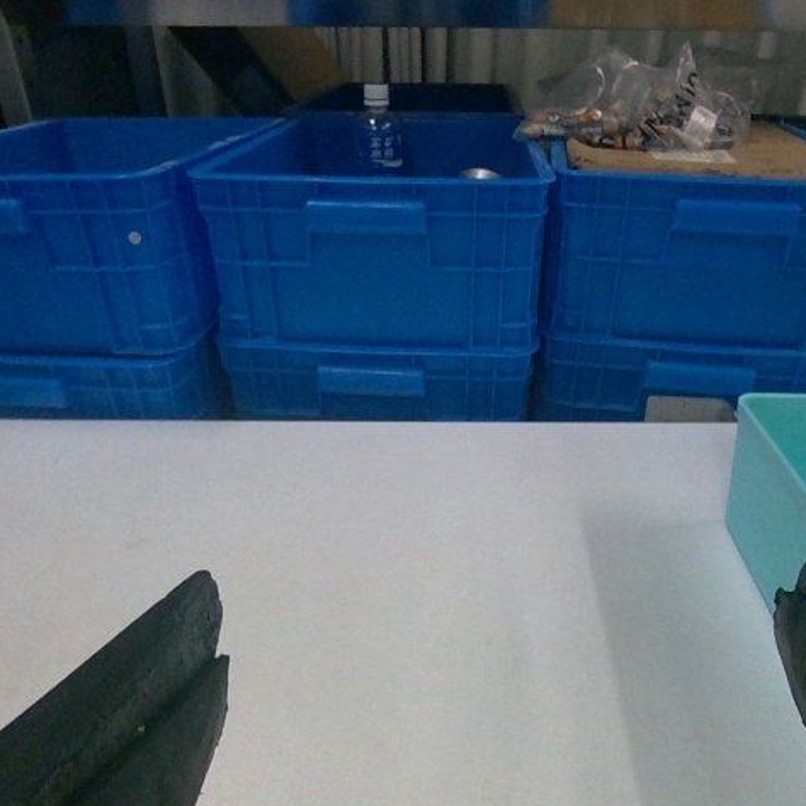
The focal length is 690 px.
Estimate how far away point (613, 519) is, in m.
0.51
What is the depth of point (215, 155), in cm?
64.6
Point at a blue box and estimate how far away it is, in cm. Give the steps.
Location: (332, 254)
Endpoints: (209, 230), (542, 233)
Size in pixels = √((542 − 209)² + (233 − 230)²) = 333 px
Physical size ≈ 29.3 cm
Depth = focal length × physical size / size in pixels = 690 × 29.3 / 333 = 60.7 cm
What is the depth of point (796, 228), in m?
0.61
